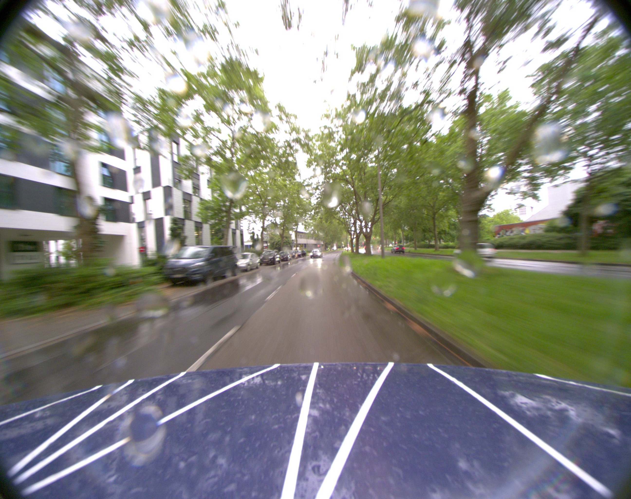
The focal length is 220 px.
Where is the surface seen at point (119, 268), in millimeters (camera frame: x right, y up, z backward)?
(-8390, -721, -9436)

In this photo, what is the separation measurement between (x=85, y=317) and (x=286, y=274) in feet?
33.4

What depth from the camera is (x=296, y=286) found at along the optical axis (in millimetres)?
10059

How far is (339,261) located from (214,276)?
14.0 metres

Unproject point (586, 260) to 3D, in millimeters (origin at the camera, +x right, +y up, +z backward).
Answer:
(16352, -536, -13448)

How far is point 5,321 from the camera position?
5.77 meters

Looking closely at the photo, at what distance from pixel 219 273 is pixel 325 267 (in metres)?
7.58

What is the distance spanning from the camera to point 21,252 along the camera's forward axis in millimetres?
15972

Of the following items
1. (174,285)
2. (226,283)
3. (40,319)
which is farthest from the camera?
(226,283)

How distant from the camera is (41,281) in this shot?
264 inches

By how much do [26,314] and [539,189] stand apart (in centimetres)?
3539

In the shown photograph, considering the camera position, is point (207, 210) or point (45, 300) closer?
point (45, 300)

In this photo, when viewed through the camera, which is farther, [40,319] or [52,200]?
[52,200]

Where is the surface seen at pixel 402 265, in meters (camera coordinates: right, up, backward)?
(4.10, -0.64, -10.62)

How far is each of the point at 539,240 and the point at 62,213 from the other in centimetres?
4506

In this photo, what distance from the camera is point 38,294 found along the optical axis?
6.64 meters

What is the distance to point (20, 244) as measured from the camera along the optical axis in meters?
16.0

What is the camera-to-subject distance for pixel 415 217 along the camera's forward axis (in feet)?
139

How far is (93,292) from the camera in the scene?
735 cm

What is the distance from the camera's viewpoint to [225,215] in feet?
68.1

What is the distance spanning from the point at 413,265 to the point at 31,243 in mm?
26582

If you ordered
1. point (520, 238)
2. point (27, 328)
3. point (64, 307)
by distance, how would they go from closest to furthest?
1. point (27, 328)
2. point (64, 307)
3. point (520, 238)

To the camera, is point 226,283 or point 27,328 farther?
point 226,283
